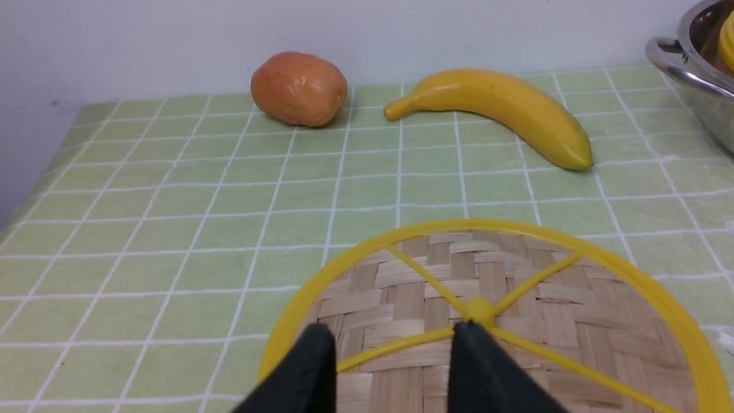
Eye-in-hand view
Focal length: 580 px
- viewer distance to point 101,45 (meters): 0.559
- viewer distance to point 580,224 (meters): 0.369
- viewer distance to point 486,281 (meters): 0.305
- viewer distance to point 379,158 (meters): 0.463
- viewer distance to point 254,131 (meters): 0.520
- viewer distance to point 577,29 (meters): 0.530
